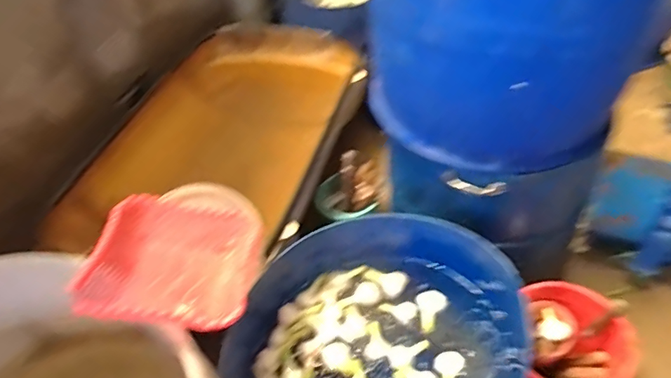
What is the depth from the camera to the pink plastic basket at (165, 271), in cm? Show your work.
Edge pixels: (77, 272), (259, 272)
True size across the line of sight ≈ 32.5 cm
Apparent size = 259 − 77 = 182 px
Focal length ≈ 480 px
Depth = focal length × true size ÷ apparent size = 480 × 32.5 ÷ 182 = 85.7 cm
